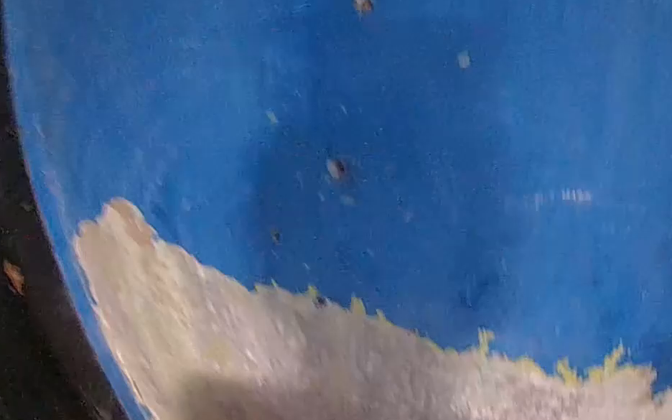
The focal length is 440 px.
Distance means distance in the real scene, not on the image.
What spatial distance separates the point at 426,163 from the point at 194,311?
0.834 ft

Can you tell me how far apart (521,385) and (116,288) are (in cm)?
39.1

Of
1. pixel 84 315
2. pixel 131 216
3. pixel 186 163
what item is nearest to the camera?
pixel 186 163

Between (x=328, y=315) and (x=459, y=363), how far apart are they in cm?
10.4

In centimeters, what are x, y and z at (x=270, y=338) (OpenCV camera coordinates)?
(-5.7, 10.6, 35.9)

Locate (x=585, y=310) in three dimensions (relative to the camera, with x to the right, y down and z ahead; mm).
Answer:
(159, 61, 245)

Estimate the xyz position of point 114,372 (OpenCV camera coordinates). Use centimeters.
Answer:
(-28.3, 19.3, 47.8)

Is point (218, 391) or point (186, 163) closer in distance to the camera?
point (186, 163)

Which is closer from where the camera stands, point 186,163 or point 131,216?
point 186,163

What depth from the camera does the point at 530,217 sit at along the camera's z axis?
23.6 centimetres

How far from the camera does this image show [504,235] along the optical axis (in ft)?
0.812

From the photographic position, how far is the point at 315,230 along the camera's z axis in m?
0.293

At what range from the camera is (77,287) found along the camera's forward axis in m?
0.420

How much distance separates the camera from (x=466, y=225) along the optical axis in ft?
0.831

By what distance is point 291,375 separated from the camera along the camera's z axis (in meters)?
0.373

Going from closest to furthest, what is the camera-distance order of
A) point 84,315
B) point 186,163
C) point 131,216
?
point 186,163 < point 131,216 < point 84,315

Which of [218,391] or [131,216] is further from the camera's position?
[218,391]

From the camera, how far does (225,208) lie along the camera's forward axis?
0.313 meters

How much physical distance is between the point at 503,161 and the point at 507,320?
111 mm

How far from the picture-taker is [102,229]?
1.230 feet

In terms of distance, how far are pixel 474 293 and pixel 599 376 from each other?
0.118m

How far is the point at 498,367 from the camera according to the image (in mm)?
289

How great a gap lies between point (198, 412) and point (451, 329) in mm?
353
